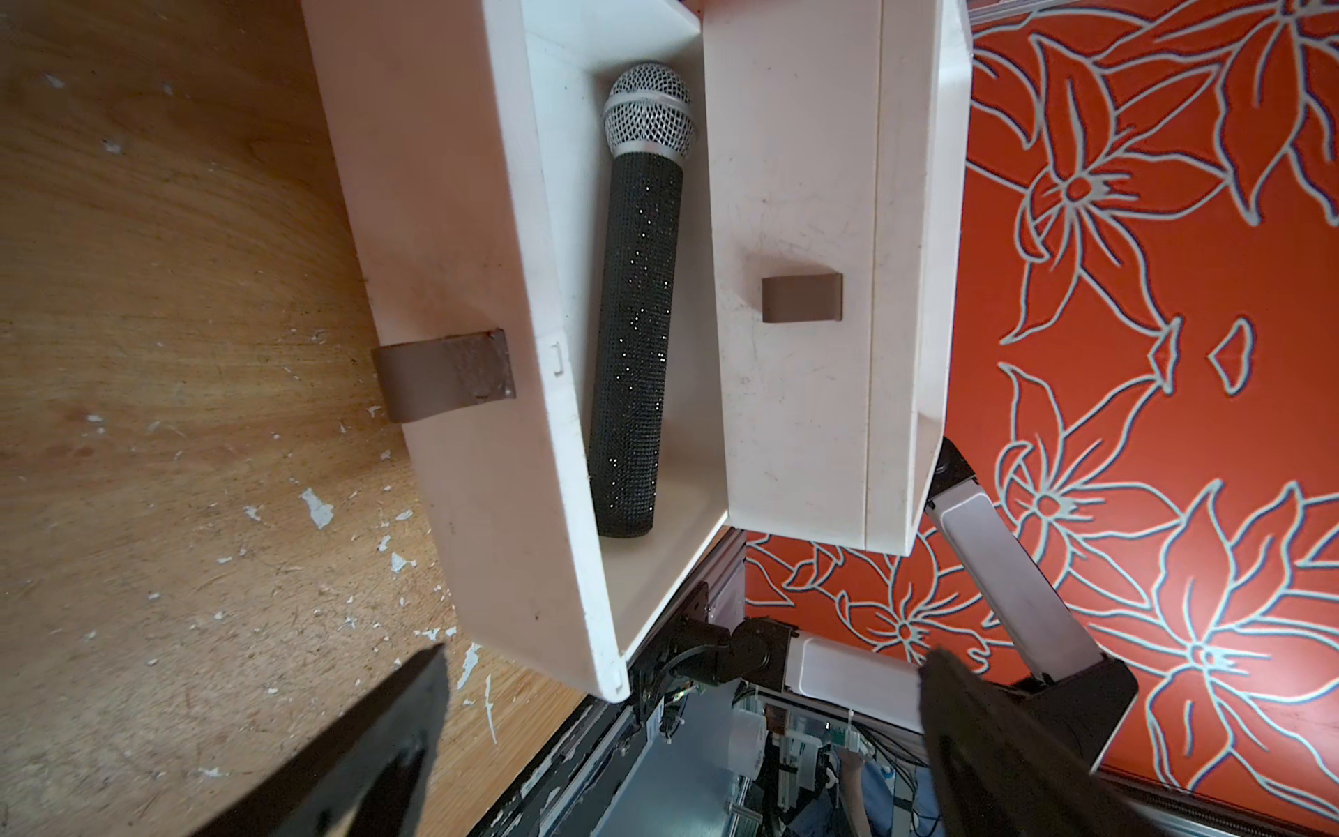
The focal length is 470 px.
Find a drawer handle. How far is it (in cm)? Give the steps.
Pixel: (797, 298)
Edges: (762, 299), (842, 296)
Size in pixels = √((842 - 762)² + (299 - 296)²) = 80 px
True size ≈ 3.6 cm
Depth = focal length × true size / size in pixels = 470 × 3.6 / 80 = 21.1 cm
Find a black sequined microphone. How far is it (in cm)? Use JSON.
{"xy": [648, 120], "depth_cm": 23.3}
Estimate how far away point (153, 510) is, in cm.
16.9
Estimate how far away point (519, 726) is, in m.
0.351
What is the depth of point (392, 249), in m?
0.154
